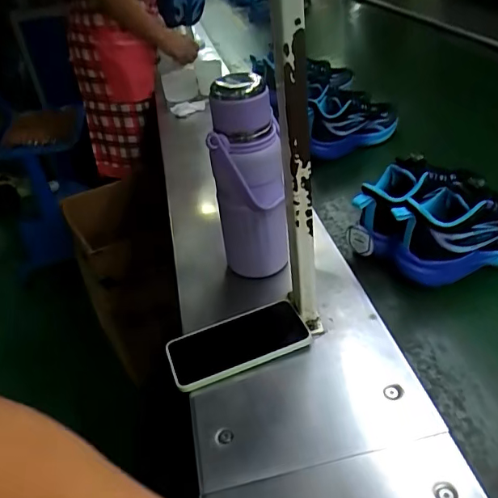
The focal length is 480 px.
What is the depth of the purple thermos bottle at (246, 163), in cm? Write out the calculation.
Edge pixels: (236, 72), (258, 278)
Real size: about 26.4 cm
Apparent size = sqrt((258 - 236)^2 + (278 - 72)^2) = 207 px
Depth = focal length * real size / apparent size = 480 * 26.4 / 207 = 61.2 cm
